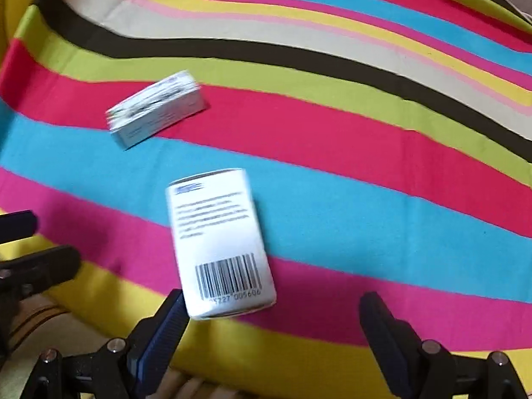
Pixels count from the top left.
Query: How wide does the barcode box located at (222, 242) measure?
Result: Probably around 4.0 cm.
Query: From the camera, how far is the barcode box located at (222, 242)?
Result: Estimated at 11.4 cm.
